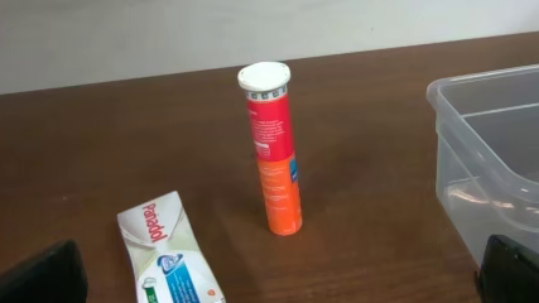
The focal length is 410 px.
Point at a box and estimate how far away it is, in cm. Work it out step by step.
Pixel: (179, 296)
Edge pixels: (135, 285), (203, 257)
Apparent span = sqrt((203 - 135)**2 + (285 - 257)**2) = 74 px
Actual span ~ 4.5 cm
Distance from the camera = focal length * actual span / apparent span = 410 * 4.5 / 74 = 24.9 cm
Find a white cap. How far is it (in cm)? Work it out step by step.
Pixel: (264, 76)
Edge pixels: (237, 77), (289, 77)
Apparent span = 289 - 237 = 52 px
Actual span ~ 3.4 cm
Distance from the camera = focal length * actual span / apparent span = 410 * 3.4 / 52 = 26.8 cm
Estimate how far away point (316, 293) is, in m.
0.279
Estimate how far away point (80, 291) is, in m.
0.094
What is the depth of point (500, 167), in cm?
22.1
